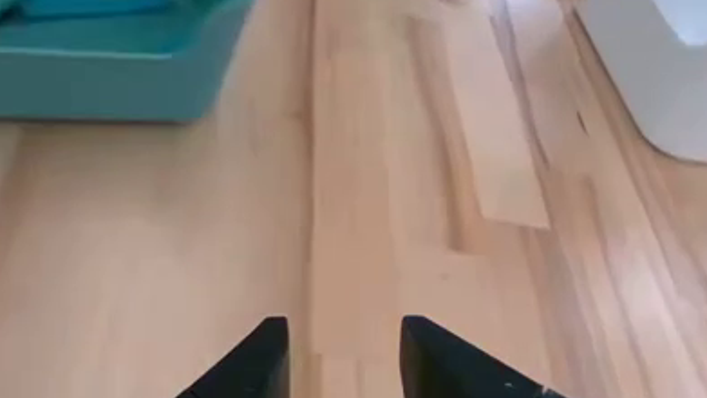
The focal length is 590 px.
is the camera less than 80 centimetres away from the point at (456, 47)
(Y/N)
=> Y
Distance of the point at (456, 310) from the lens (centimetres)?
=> 27.3 centimetres
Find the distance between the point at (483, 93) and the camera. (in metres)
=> 0.392 metres
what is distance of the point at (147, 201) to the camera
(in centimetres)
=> 25.4 centimetres
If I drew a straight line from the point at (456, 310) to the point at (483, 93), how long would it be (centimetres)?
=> 17.2 centimetres
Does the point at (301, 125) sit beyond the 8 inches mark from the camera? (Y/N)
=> Y
